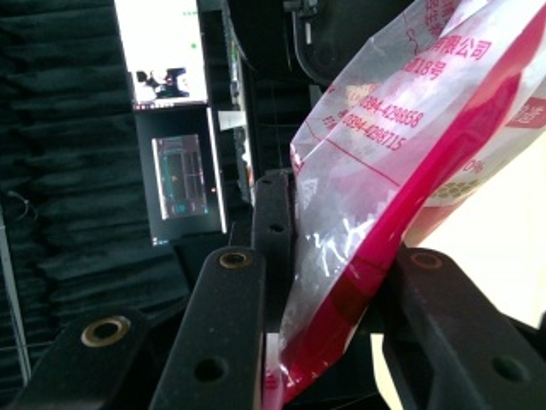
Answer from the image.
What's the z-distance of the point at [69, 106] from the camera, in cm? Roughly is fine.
195 cm
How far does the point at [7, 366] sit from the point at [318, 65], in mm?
2640 mm
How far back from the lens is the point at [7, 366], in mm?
2100 mm
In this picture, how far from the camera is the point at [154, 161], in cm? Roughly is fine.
171 cm
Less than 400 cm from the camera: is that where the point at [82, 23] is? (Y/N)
Y
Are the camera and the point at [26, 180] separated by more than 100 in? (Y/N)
N
